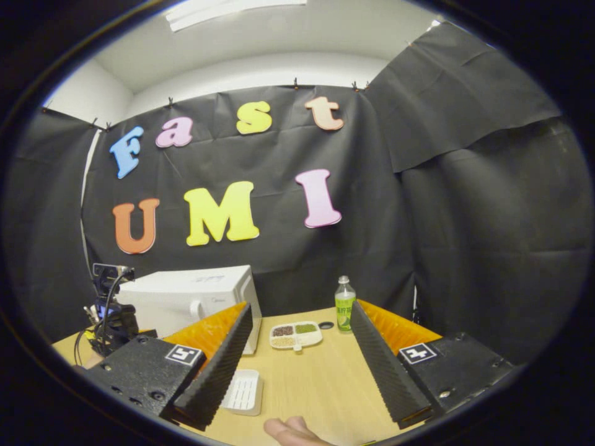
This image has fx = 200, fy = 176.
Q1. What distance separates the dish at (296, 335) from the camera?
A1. Around 0.514 m

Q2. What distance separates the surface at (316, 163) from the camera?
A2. Around 0.898 m

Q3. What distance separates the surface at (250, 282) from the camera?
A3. Around 0.623 m

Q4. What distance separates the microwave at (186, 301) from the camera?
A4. Around 0.404 m

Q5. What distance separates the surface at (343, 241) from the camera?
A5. Around 0.857 m

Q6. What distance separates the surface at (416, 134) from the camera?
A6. Around 0.671 m

